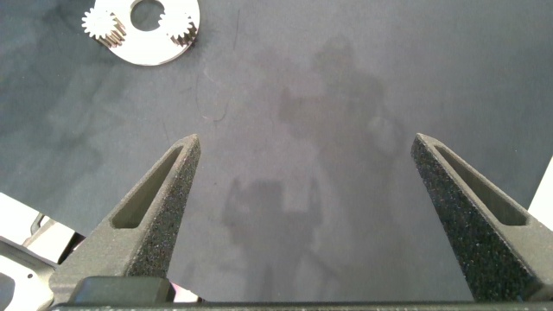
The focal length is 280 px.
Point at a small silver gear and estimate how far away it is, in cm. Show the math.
Location: (177, 24)
Opposite edges: (165, 30), (196, 30)
Size in the image = 196 − 165 = 31 px
Physical size ≈ 3.9 cm
Depth = focal length × physical size / size in the image = 280 × 3.9 / 31 = 35.2 cm
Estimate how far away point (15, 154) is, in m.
0.369
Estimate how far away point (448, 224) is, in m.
0.098
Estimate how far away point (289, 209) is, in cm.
38.4
